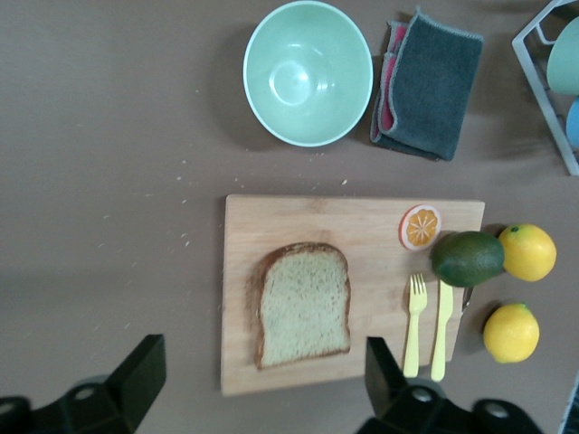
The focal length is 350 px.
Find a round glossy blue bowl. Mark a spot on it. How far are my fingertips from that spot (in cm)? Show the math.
Where the fingertips would meet: at (268, 345), depth ≈ 16.4 cm
Round glossy blue bowl: at (308, 59), depth ≈ 33.7 cm
Ahead = object depth − fingertip depth = 33.7 − 16.4 = 17.3 cm
Right of the fingertips ≈ 2.7 cm
Down from the fingertips ≈ -21.4 cm
Distance = √(ahead² + right² + down²) = √(17.3² + 2.7² + (-21.4)²) = 27.7 cm
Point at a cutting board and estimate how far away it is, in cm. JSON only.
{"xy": [262, 223], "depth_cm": 37.2}
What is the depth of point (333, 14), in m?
0.299
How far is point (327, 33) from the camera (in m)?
0.316
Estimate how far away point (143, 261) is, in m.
0.359
